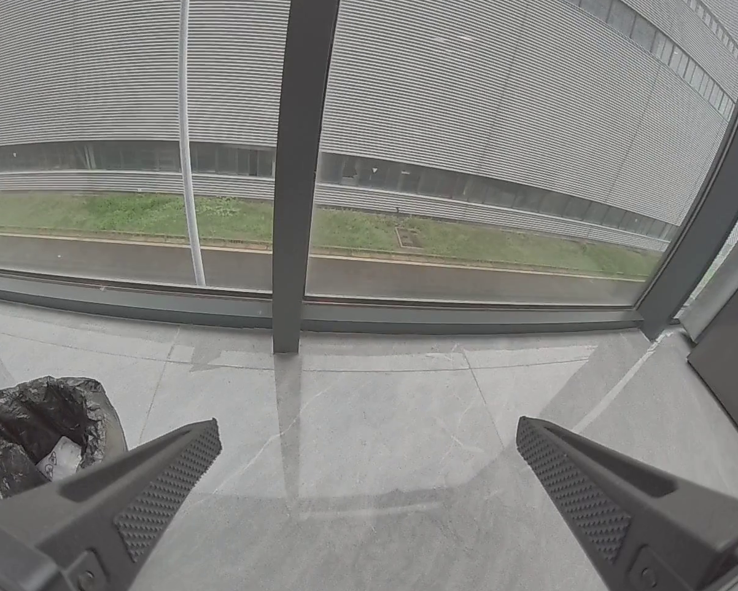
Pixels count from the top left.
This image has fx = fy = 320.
Looking at this photo, is point (436, 270) farther from the camera than point (642, 343)? Reply YES or NO.
=> NO.
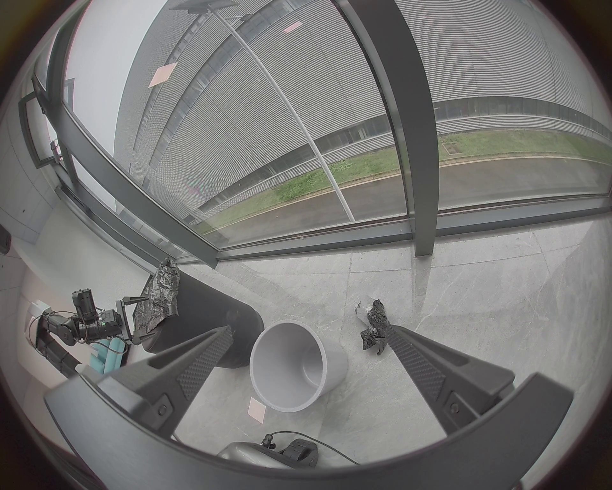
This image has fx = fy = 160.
Looking at this photo, is point (315, 246) farther from the camera than point (425, 279)? Reply YES or NO.
=> YES.
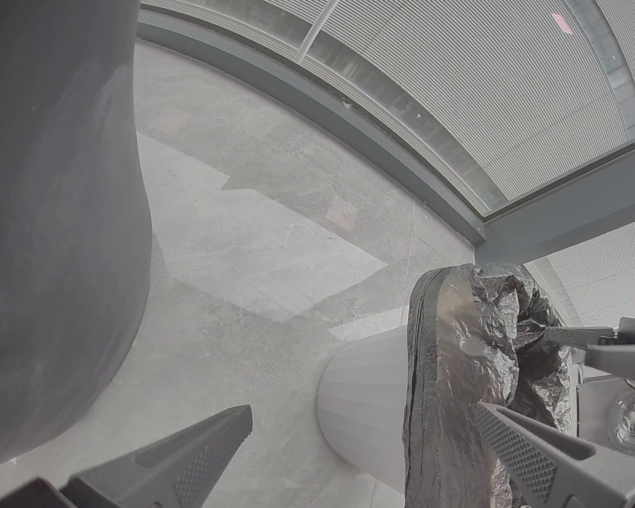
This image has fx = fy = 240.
Looking at this photo, is point (520, 169) farther from the camera than point (446, 286)? Reply YES or NO.
=> YES.
